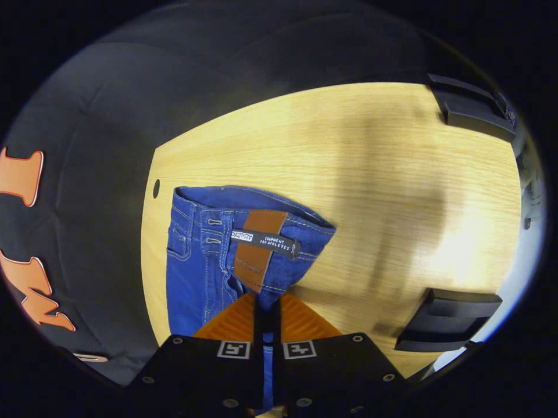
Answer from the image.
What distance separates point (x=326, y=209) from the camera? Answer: Roughly 145 mm
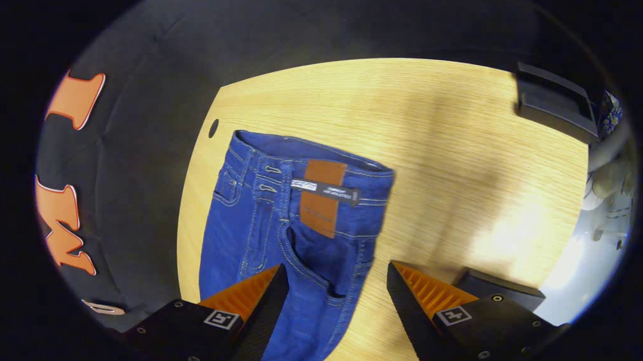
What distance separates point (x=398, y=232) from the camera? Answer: Roughly 145 mm
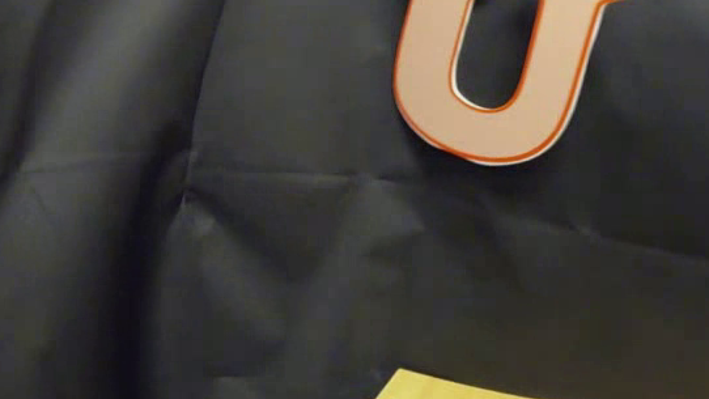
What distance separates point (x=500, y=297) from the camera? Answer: Roughly 541 mm
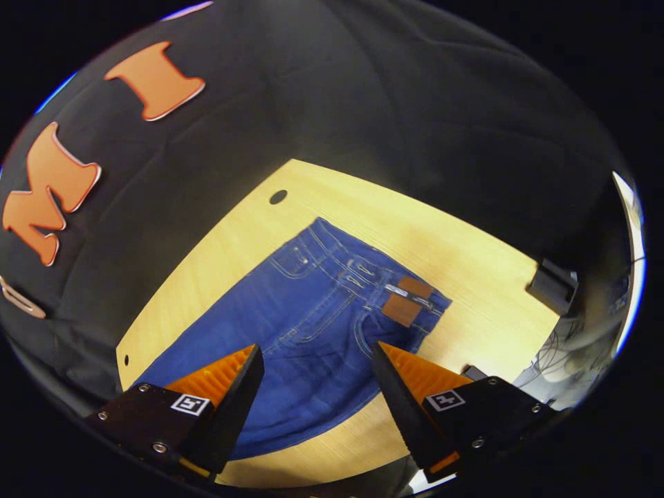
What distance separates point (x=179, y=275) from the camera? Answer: Roughly 511 mm
